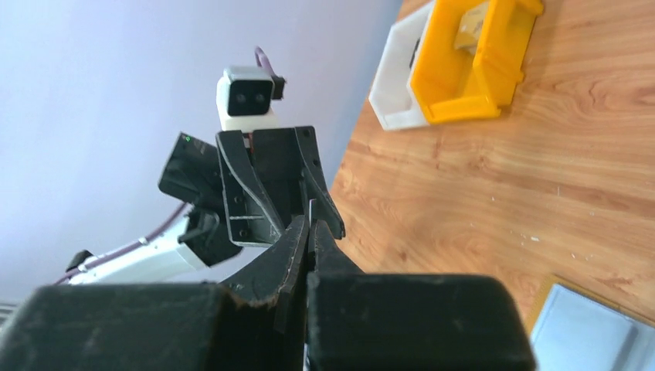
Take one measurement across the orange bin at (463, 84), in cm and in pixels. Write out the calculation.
Real span ≈ 14.2 cm
Edge pixels: (422, 43), (522, 73)
Span in pixels = √((522 − 422)² + (73 − 43)²) = 104 px
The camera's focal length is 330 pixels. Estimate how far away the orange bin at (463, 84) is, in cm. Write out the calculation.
Depth = focal length × real span ÷ span in pixels = 330 × 14.2 ÷ 104 = 45.1 cm
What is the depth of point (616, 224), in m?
0.270
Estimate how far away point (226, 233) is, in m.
0.396
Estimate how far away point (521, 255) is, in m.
0.333
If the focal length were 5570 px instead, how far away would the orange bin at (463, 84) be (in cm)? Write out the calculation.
Depth = focal length × real span ÷ span in pixels = 5570 × 14.2 ÷ 104 = 760.5 cm
